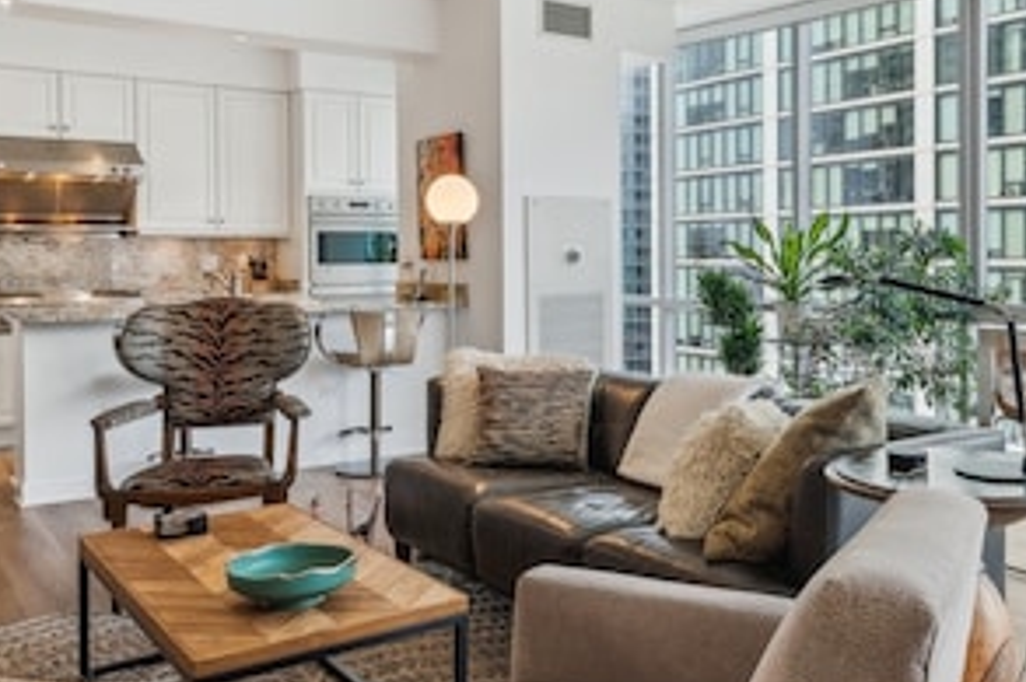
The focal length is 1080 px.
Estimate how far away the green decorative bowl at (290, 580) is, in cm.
228.9
